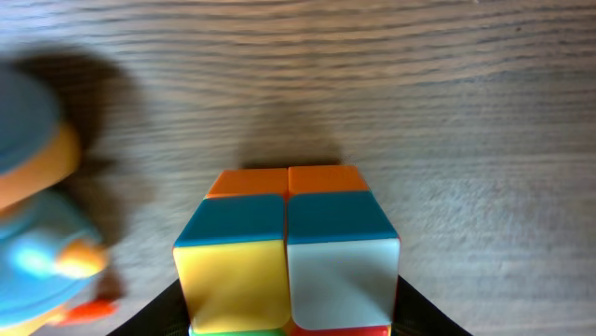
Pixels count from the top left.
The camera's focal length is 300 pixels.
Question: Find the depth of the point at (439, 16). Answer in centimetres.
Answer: 9.9 cm

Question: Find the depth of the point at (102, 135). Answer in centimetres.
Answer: 11.3 cm

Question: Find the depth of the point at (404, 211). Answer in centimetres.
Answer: 12.5 cm

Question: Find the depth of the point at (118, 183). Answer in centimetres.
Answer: 12.1 cm

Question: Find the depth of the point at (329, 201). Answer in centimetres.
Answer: 8.5 cm

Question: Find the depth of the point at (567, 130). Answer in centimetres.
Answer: 11.2 cm

